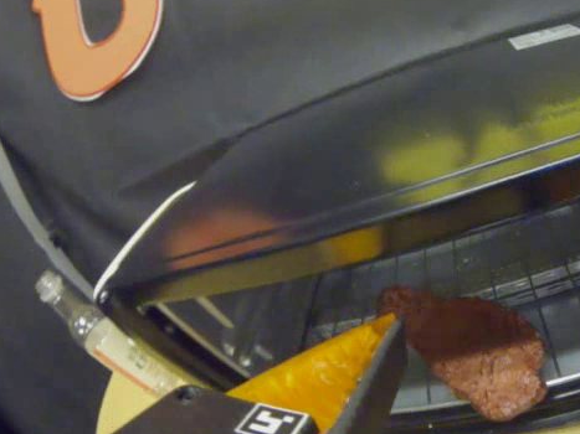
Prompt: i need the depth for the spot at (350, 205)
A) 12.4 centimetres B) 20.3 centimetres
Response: A

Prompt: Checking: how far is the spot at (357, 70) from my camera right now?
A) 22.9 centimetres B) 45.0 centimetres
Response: B

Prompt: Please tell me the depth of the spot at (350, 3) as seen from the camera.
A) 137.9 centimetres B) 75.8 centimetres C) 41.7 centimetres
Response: C

